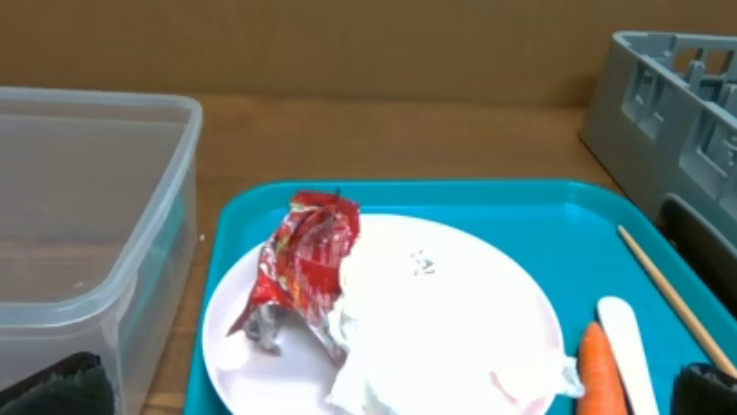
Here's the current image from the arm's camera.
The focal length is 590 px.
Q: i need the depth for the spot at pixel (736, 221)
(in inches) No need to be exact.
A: 14 inches
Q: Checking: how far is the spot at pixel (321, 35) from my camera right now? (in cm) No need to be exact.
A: 58 centimeters
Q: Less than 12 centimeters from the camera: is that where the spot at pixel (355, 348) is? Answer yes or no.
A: no
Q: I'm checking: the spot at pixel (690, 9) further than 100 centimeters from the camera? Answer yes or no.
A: no
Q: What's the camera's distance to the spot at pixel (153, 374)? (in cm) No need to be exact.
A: 29 centimeters
